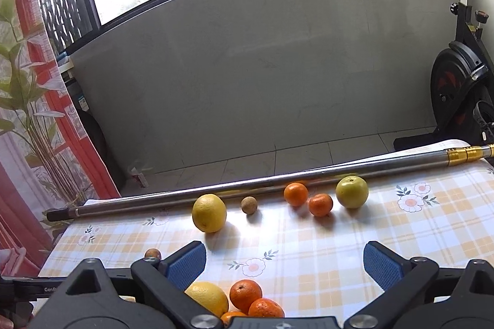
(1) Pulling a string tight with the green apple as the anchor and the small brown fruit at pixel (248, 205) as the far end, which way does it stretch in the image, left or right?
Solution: Left
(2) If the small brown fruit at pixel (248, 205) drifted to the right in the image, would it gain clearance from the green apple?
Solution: No
